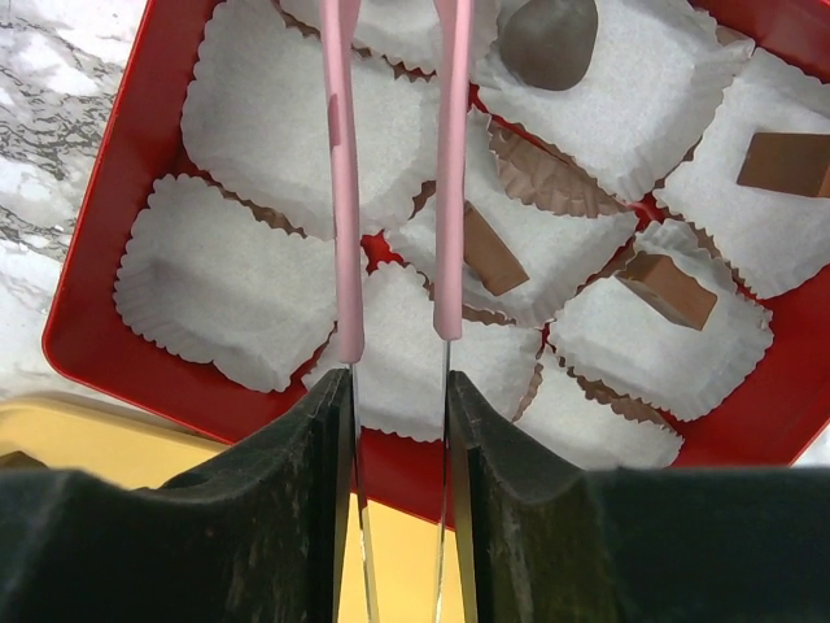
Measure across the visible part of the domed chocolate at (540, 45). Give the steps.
Real size ≈ 3.2 cm
Endpoints: (497, 45), (593, 45)
Size in the image = 593 - 497 = 96 px
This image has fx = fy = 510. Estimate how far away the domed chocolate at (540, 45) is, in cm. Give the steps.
Distance from the camera = focal length · real size / size in the image = 510 · 3.2 / 96 = 17.0 cm
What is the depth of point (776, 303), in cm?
21.6
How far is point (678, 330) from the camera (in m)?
0.23
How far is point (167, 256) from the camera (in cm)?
20.3
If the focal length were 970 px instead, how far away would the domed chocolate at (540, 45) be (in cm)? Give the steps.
Distance from the camera = focal length · real size / size in the image = 970 · 3.2 / 96 = 32.3 cm
